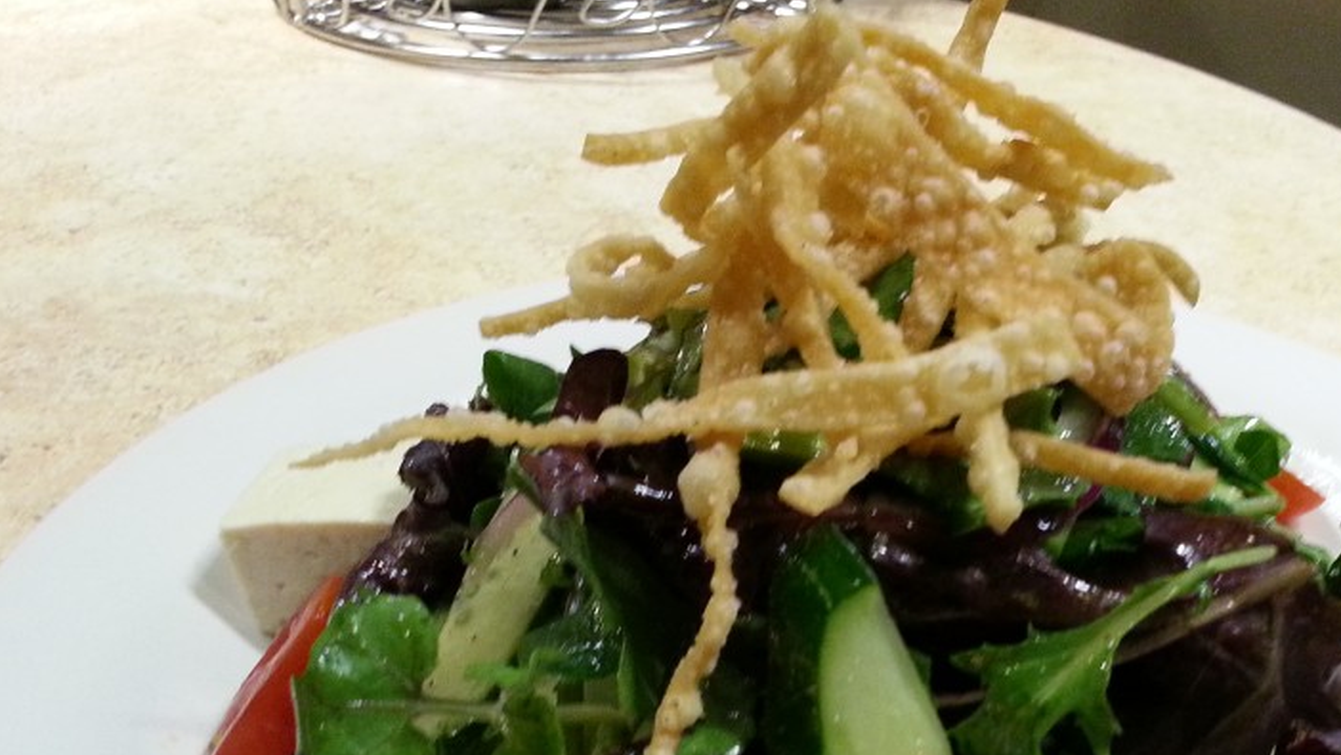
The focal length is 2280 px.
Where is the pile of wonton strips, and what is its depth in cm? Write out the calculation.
Pixel: (810, 253)
Opposite edges: (335, 452), (1131, 159)
Span in pixels = √((1131 - 335)² + (452 - 159)²) = 848 px
Actual span ≈ 10.7 cm
Depth = focal length × actual span / span in pixels = 2280 × 10.7 / 848 = 28.8 cm
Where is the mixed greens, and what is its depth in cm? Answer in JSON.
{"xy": [1015, 645], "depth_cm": 29.3}
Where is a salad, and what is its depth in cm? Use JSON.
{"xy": [872, 673], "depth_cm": 28.0}
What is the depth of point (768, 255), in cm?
28.5
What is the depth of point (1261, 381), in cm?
38.9
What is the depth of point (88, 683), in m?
0.308
